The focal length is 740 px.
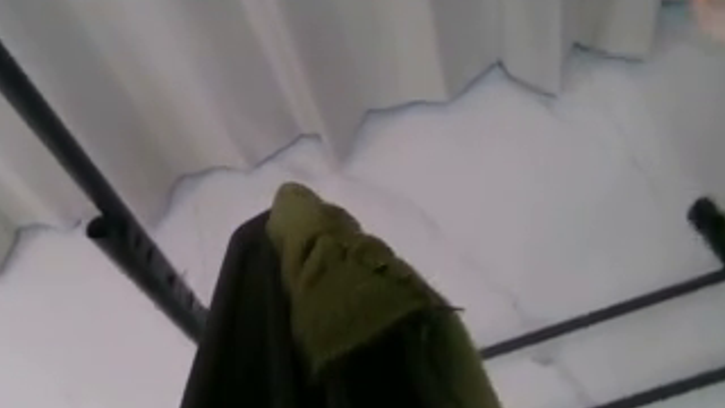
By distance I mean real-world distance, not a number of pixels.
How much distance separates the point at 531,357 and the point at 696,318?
250 millimetres

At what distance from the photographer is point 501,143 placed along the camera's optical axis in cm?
146.9

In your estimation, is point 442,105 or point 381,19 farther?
point 442,105

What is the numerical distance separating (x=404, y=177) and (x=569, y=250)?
32.8cm

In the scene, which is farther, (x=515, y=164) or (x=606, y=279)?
(x=515, y=164)

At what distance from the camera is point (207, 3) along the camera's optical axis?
121.6cm

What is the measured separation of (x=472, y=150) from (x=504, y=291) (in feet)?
0.98

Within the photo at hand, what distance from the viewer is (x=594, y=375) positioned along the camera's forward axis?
3.965 feet

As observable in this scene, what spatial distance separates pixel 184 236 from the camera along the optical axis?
1.48m

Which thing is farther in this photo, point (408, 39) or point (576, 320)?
point (408, 39)

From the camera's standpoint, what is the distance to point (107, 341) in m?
1.38

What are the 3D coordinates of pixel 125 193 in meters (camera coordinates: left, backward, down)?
(0.462, -1.397, -0.022)

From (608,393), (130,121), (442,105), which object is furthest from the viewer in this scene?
(442,105)

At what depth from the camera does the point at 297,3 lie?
1235 mm

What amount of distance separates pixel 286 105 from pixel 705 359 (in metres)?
0.83

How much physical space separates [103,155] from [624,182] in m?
0.93

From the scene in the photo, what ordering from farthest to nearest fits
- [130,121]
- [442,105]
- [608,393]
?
1. [442,105]
2. [130,121]
3. [608,393]

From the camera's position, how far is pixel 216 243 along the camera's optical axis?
56.86 inches

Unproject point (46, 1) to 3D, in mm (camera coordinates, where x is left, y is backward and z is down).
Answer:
(494, -1107, -323)

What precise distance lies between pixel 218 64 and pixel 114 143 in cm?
24.6

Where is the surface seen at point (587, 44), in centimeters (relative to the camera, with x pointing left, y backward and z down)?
(-41.6, -150.7, -29.9)

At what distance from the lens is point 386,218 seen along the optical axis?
1.41m

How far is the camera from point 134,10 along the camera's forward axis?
1191 mm
